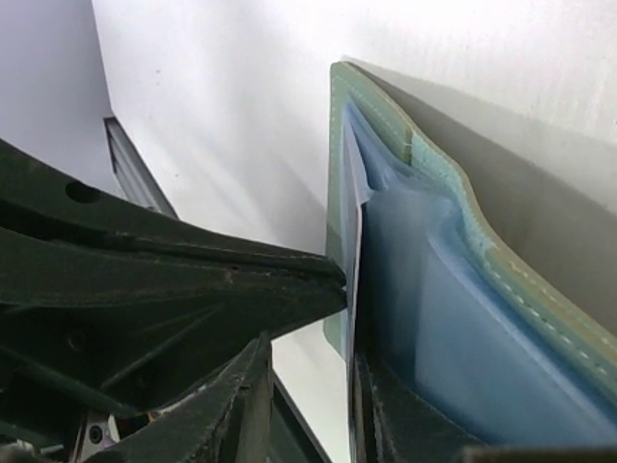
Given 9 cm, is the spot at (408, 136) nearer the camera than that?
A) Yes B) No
B
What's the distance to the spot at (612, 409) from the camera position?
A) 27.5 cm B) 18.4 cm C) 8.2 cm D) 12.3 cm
C
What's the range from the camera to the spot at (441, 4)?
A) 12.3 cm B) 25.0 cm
A
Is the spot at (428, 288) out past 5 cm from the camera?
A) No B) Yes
B
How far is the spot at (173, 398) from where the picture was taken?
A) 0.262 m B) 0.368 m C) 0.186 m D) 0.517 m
C
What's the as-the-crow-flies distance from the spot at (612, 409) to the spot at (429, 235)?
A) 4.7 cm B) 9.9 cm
A
